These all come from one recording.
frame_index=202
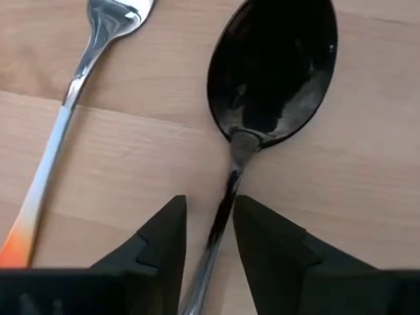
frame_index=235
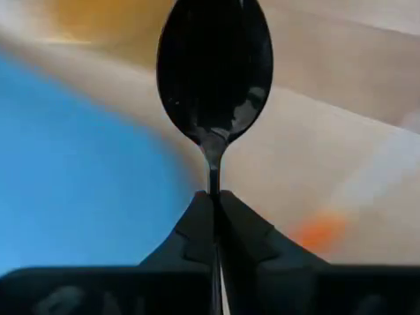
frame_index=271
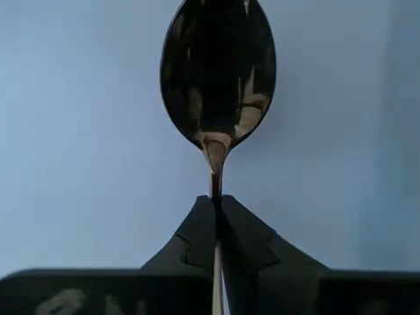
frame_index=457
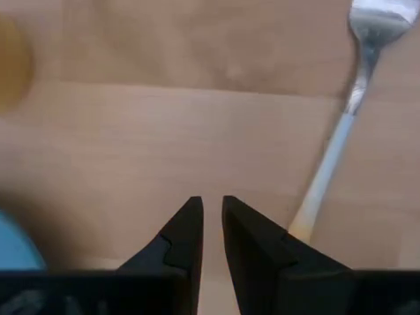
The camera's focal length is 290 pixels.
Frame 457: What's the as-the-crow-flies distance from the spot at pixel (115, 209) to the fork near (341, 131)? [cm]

11.6

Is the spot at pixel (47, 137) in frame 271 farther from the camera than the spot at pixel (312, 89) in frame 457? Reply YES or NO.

YES

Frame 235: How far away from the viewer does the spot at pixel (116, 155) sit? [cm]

24.3

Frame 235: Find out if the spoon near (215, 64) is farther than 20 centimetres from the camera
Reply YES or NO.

NO

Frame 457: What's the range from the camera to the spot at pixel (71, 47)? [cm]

14.2

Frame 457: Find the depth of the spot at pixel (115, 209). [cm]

14.9

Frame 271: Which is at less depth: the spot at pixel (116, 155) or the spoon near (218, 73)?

spoon near (218, 73)

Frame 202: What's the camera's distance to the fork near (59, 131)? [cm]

10.4

